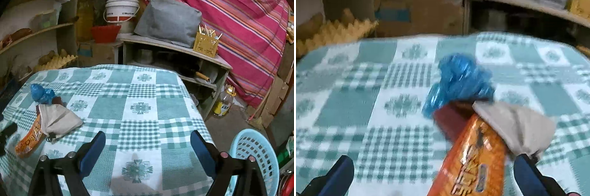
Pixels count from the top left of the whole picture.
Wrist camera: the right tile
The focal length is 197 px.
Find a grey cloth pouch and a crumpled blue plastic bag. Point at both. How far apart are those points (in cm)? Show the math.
Grey cloth pouch: at (518, 125), depth ≈ 18.8 cm
Crumpled blue plastic bag: at (458, 80), depth ≈ 17.7 cm
Difference across the image ≈ 7.8 cm
Depth difference = 18.8 − 17.7 = 1.1 cm
Distance = √(difference across the image² + depth difference²) = √(7.8² + 1.1²) = 7.9 cm
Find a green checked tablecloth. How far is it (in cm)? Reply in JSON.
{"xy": [356, 122], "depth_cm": 23.0}
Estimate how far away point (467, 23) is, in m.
0.760
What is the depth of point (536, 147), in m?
0.174
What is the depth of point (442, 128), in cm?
21.1
